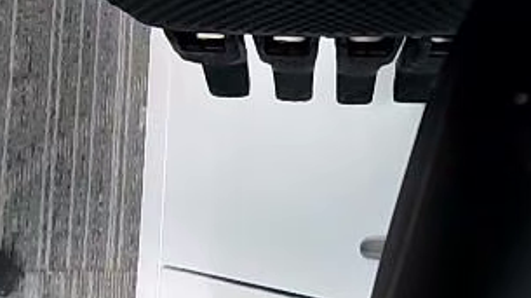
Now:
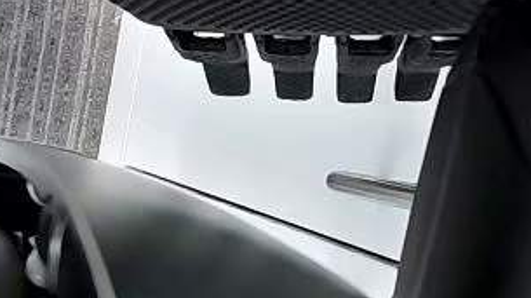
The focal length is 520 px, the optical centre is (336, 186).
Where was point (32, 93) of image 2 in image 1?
[68, 209]
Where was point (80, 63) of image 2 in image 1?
[111, 172]
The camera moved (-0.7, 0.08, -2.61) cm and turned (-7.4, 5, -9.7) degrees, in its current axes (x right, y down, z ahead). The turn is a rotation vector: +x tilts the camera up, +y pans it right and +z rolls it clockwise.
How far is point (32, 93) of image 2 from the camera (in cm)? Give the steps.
Match in image 1: (68, 209)
Lens distortion: small
With the camera's turn undone = (68, 209) rotated by (7.4, -5, 9.7) degrees = (11, 89)
Disparity in x = 11 - 32 = -21 px
Pixels from centre = 11 - 336 = -325 px
Depth = (focal length * move right - pixels from centre * move ahead) / disparity = (520 * (-0.7) - (-325) * (-2.61)) / (-21) = (-364 - 848.25) / (-21) = -1212.25 / (-21) = 57.7 cm
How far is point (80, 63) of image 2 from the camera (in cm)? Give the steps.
Match in image 1: (111, 172)
Lens distortion: small
With the camera's turn undone = (111, 172) rotated by (7.4, -5, 9.7) degrees = (62, 58)
Disparity in x = 62 - 80 = -18 px
Pixels from centre = 62 - 336 = -274 px
Depth = (focal length * move right - pixels from centre * move ahead) / disparity = (520 * (-0.7) - (-274) * (-2.61)) / (-18) = (-364 - 715.14) / (-18) = -1079.14 / (-18) = 60.0 cm
